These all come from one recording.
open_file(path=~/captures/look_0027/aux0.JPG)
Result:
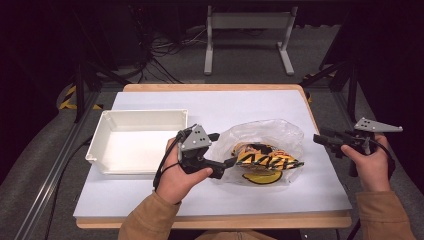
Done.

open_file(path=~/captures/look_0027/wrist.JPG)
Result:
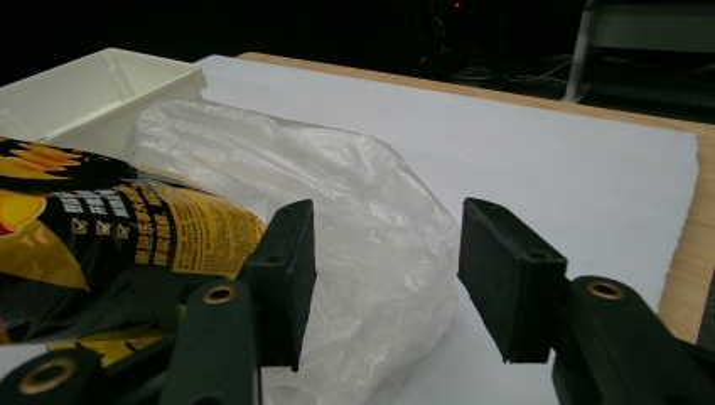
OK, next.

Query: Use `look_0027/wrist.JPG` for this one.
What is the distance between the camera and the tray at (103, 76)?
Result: 23.5 in
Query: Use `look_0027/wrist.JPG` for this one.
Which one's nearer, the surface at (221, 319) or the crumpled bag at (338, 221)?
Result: the surface at (221, 319)
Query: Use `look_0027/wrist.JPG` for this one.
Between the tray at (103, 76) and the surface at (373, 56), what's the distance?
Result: 50.2 in
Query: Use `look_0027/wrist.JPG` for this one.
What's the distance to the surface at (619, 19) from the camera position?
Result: 52.8 in
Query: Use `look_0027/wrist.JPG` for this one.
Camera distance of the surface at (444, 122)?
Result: 15.7 in
